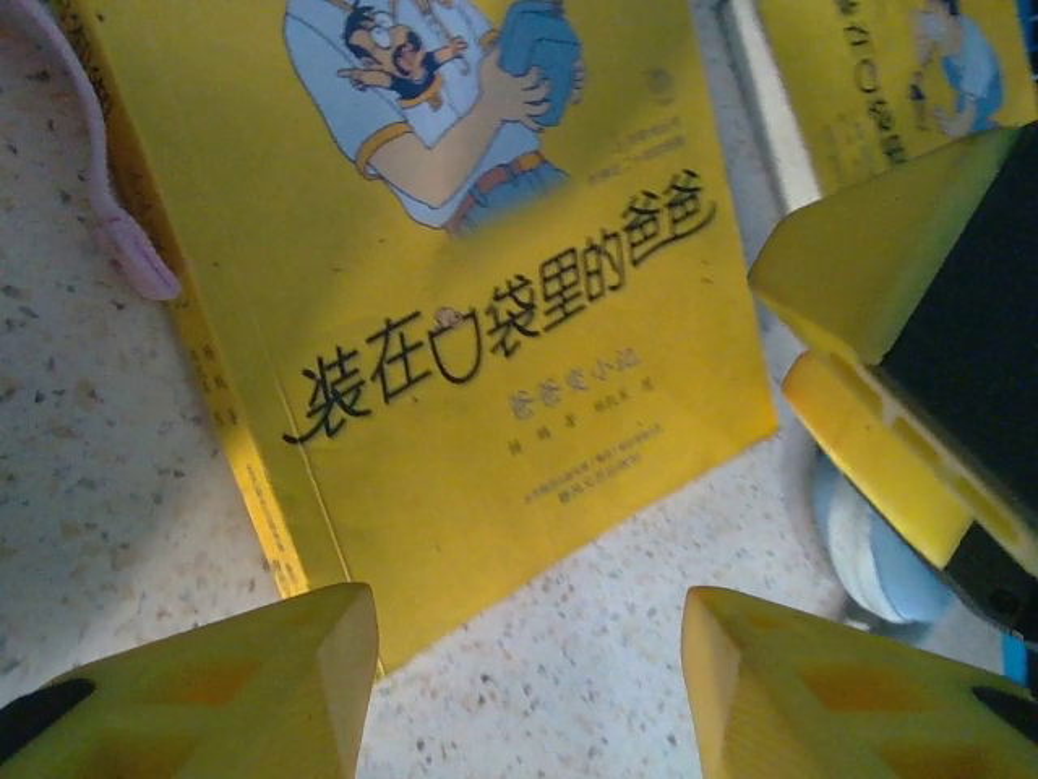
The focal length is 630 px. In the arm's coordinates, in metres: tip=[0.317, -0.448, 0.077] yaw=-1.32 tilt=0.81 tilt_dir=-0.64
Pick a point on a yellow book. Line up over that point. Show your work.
Yellow book: at (487, 325)
Spot straight below the gripper: (392, 558)
Offset right in the image: about 0.023 m
Offset up in the image: about 0.049 m
Image right, in the arm's axes = (cos(yaw), sin(yaw)) = (cos(-1.32), sin(-1.32)) = (0.248, -0.969)
Image up, in the arm's axes = (-sin(yaw), cos(yaw)) = (0.969, 0.248)
Move = offset right * image right + offset up * image up = 0.023 * (0.248, -0.969) + 0.049 * (0.969, 0.248) = (0.053, -0.010) m
Target = tip + move = (0.317, -0.448) + (0.053, -0.010) = (0.370, -0.458) m
Distance to move = sqrt(0.053^2 + (-0.010)^2) = 0.054 m
Already lined up (within 0.02 m)? 0.054 >= 0.02, so no
